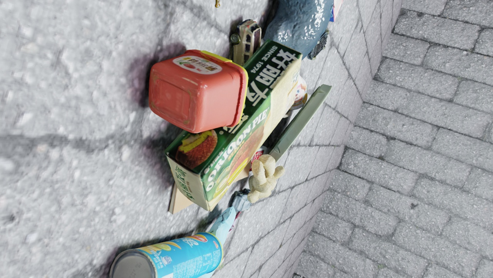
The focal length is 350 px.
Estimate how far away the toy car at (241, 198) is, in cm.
78.9
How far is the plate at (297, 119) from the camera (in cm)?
81.4
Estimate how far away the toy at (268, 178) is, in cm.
73.1
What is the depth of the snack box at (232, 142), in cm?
50.3
